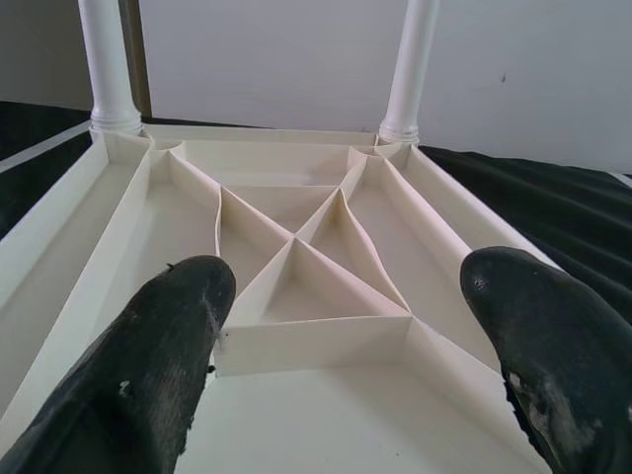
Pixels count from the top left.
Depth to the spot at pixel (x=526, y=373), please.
0.07 metres

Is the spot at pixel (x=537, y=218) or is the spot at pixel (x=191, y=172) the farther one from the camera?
The spot at pixel (x=537, y=218)

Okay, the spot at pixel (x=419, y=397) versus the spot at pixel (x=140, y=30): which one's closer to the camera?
The spot at pixel (x=419, y=397)

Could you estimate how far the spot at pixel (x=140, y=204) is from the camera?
0.34 metres

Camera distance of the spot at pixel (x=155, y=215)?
0.34 metres

